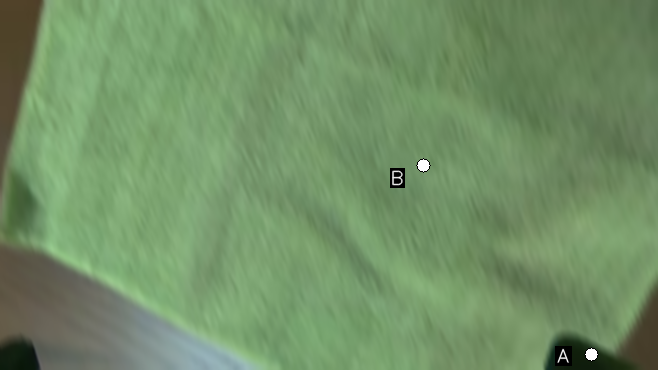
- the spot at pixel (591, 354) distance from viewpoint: 9 centimeters
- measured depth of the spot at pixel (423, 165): 23 centimeters
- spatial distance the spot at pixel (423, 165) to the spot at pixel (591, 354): 15 centimeters
